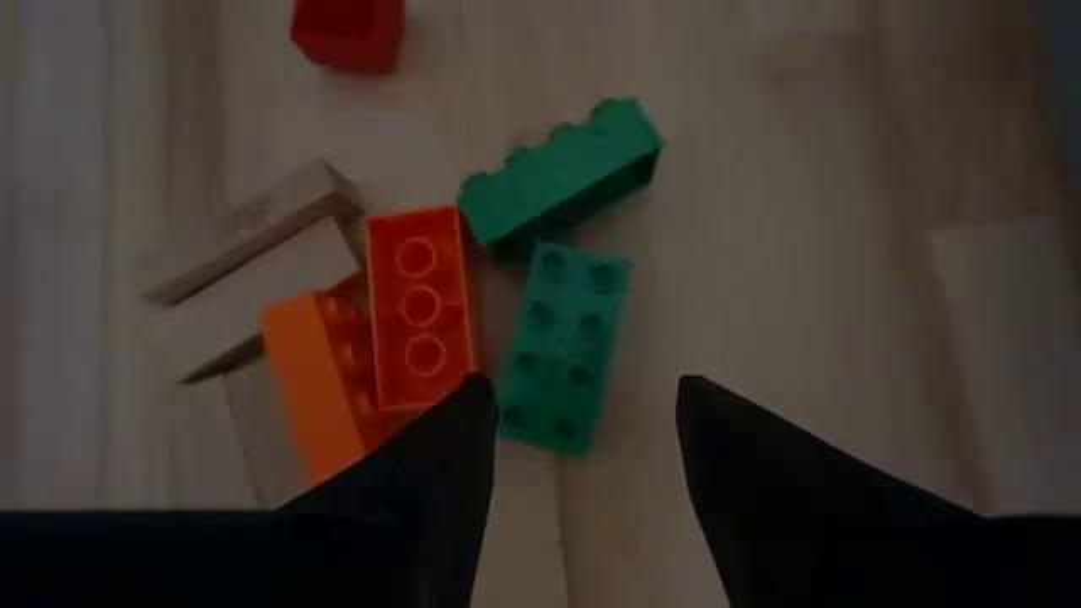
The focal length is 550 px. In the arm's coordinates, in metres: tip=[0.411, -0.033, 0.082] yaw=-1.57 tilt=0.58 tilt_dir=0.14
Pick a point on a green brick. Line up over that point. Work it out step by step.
Green brick: pixel (576, 286)
Spot straight below the gripper: (595, 414)
Error right in the image ≈ -0.005 m
Error up in the image ≈ 0.040 m
Image right, in the arm's axes = (cos(yaw), sin(yaw)) = (cos(-1.57), sin(-1.57)) = (0.001, -1.000)
Image up, in the arm's axes = (-sin(yaw), cos(yaw)) = (1.000, 0.001)
Move = error right * image right + error up * image up = -0.005 * (0.001, -1.000) + 0.040 * (1.000, 0.001) = (0.040, 0.005) m
Target = tip + move = (0.411, -0.033) + (0.040, 0.005) = (0.451, -0.028) m
Distance to move = sqrt(0.040^2 + 0.005^2) = 0.040 m
Already lined up (within 0.02 m)? 0.040 >= 0.02, so no
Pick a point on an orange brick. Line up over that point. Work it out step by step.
Orange brick: pixel (418, 289)
Spot straight below the gripper: (595, 414)
Error right in the image ≈ -0.056 m
Error up in the image ≈ 0.040 m
Image right, in the arm's axes = (cos(yaw), sin(yaw)) = (cos(-1.57), sin(-1.57)) = (0.001, -1.000)
Image up, in the arm's axes = (-sin(yaw), cos(yaw)) = (1.000, 0.001)
Move = error right * image right + error up * image up = -0.056 * (0.001, -1.000) + 0.040 * (1.000, 0.001) = (0.040, 0.056) m
Target = tip + move = (0.411, -0.033) + (0.040, 0.056) = (0.451, 0.023) m
Distance to move = sqrt(0.040^2 + 0.056^2) = 0.069 m
Already lined up (within 0.02 m)? 0.069 >= 0.02, so no
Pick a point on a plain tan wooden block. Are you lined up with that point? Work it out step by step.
Plain tan wooden block: pixel (205, 330)
Spot straight below the gripper: (595, 414)
Error right in the image ≈ -0.132 m
Error up in the image ≈ 0.029 m
Image right, in the arm's axes = (cos(yaw), sin(yaw)) = (cos(-1.57), sin(-1.57)) = (0.001, -1.000)
Image up, in the arm's axes = (-sin(yaw), cos(yaw)) = (1.000, 0.001)
Move = error right * image right + error up * image up = -0.132 * (0.001, -1.000) + 0.029 * (1.000, 0.001) = (0.029, 0.132) m
Target = tip + move = (0.411, -0.033) + (0.029, 0.132) = (0.440, 0.099) m
Distance to move = sqrt(0.029^2 + 0.132^2) = 0.135 m
Lined up (within 0.02 m)? 0.135 >= 0.02, so no
